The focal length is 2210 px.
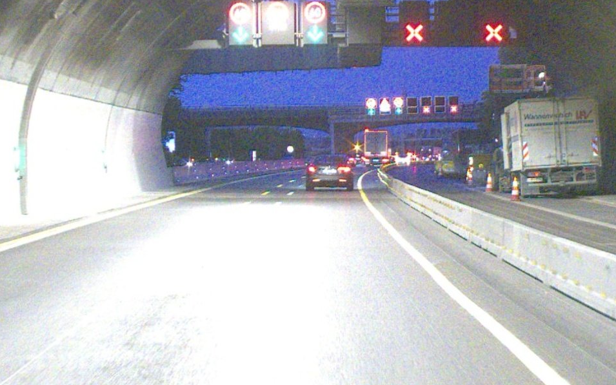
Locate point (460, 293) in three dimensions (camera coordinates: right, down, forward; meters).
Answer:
(1.65, 1.09, 24.00)

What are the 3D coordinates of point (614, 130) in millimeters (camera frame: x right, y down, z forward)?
(9811, -1969, 70702)

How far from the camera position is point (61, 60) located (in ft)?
167

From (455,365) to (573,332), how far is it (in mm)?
3186

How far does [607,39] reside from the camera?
70087 millimetres

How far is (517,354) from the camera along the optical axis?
55.1ft

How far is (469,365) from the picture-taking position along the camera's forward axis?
616 inches

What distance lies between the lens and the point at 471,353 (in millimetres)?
16817

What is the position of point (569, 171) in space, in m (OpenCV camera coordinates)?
(8.38, -0.66, 70.88)

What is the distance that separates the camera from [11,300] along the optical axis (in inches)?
870

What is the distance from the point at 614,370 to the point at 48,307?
7.31m

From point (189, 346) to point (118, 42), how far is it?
139 feet

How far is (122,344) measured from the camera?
17264 mm

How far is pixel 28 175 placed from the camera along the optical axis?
48.9 meters

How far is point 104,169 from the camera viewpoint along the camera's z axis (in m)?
64.2
